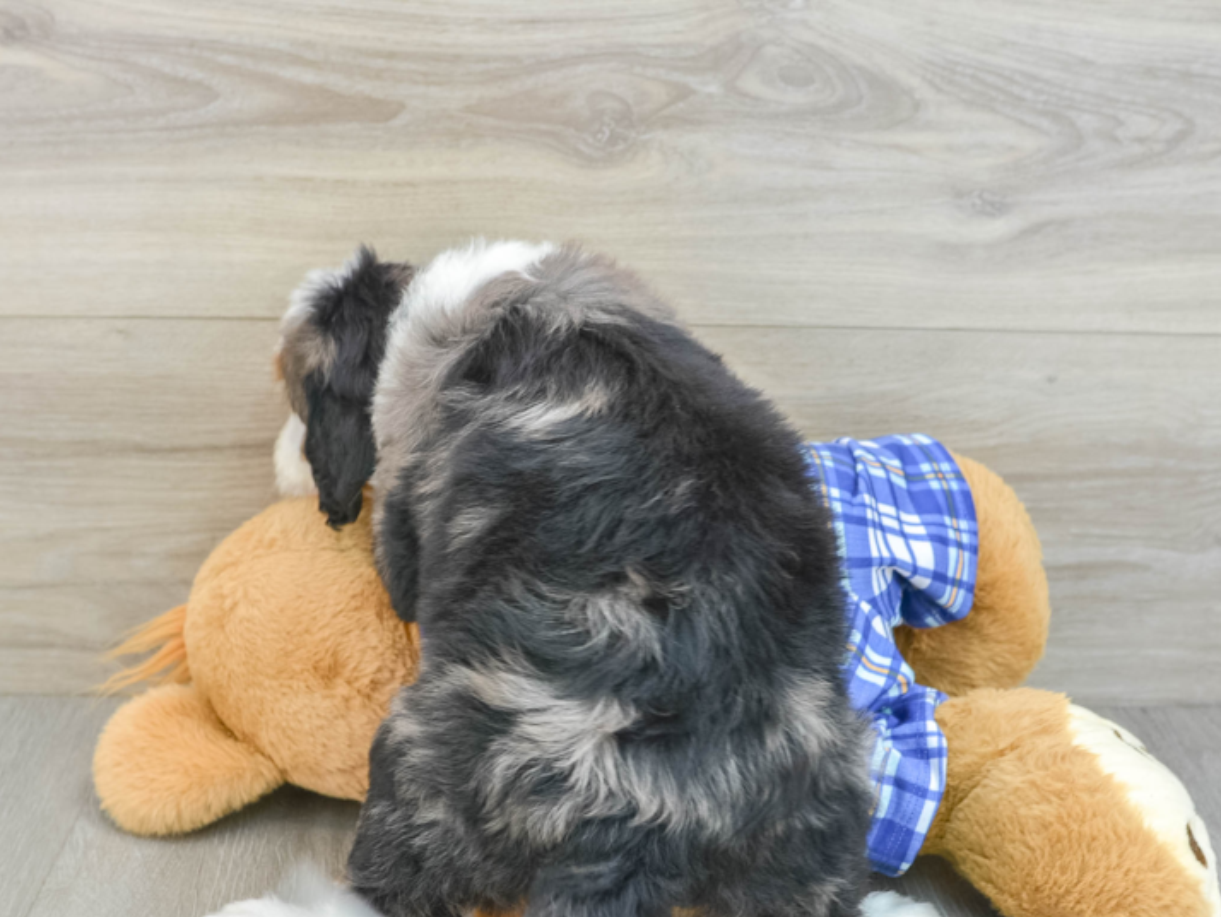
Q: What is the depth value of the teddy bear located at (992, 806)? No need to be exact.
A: 57 centimetres
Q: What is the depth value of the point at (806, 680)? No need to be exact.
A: 49 centimetres
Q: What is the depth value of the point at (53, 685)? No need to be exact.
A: 73 centimetres
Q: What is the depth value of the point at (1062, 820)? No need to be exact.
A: 55 centimetres
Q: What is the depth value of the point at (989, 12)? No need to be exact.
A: 63 centimetres
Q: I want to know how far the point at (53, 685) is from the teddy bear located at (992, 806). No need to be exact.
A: 44 centimetres
